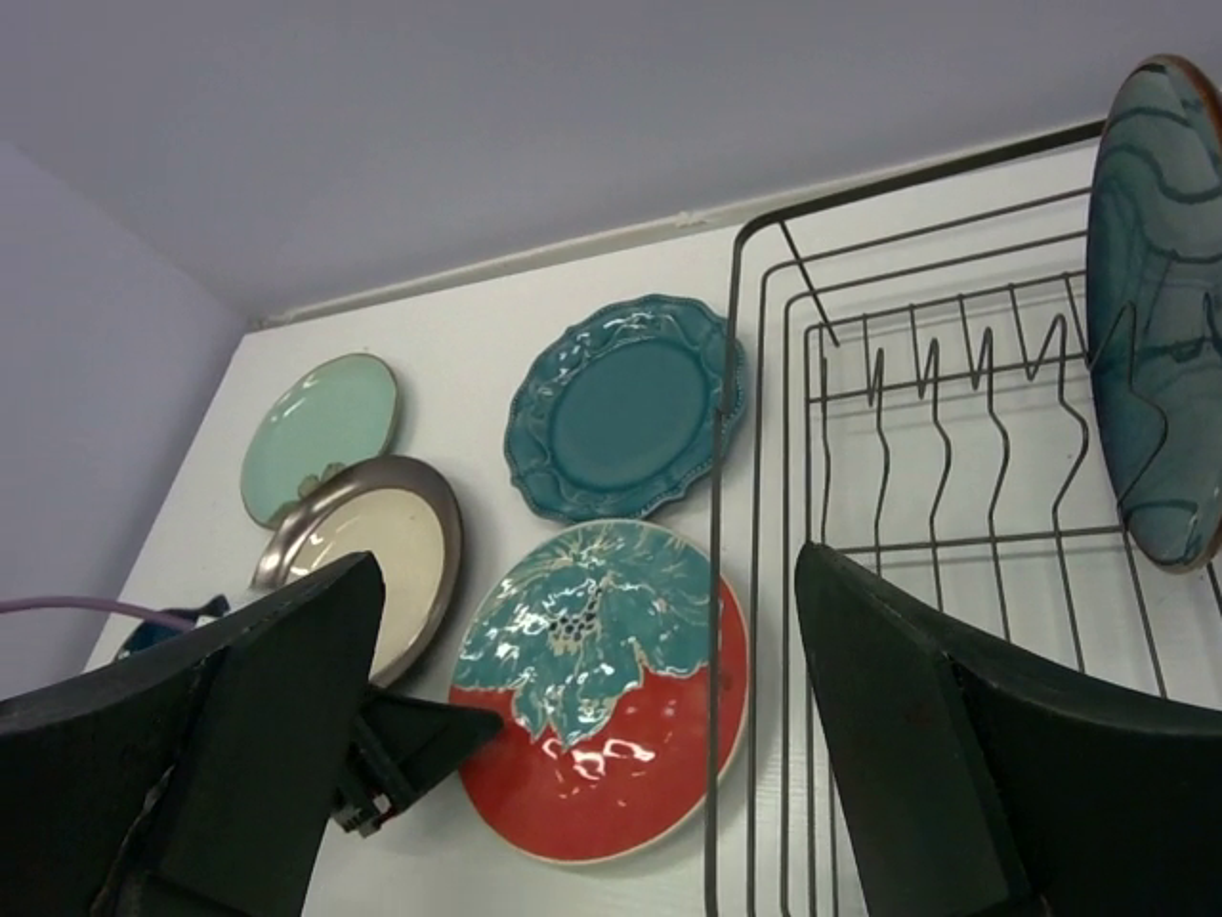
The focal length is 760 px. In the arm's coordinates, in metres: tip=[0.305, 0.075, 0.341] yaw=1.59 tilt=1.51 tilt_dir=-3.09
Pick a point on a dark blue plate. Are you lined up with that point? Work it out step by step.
Dark blue plate: pixel (1156, 190)
Spot straight below the gripper: (887, 829)
Offset right in the picture ≈ 0.172 m
Offset up in the picture ≈ 0.177 m
Picture right, in the arm's axes = (cos(yaw), sin(yaw)) = (cos(1.59), sin(1.59)) = (-0.019, 1.000)
Picture up, in the arm's axes = (-sin(yaw), cos(yaw)) = (-1.000, -0.019)
Move = offset right × picture right + offset up × picture up = 0.172 × (-0.019, 1.000) + 0.177 × (-1.000, -0.019) = (-0.180, 0.169) m
New position = tip + move = (0.305, 0.075) + (-0.180, 0.169) = (0.125, 0.244) m
Distance to move = √((-0.180)² + 0.169²) = 0.247 m
Lined up (within 0.02 m)? 0.247 ≥ 0.02, so no
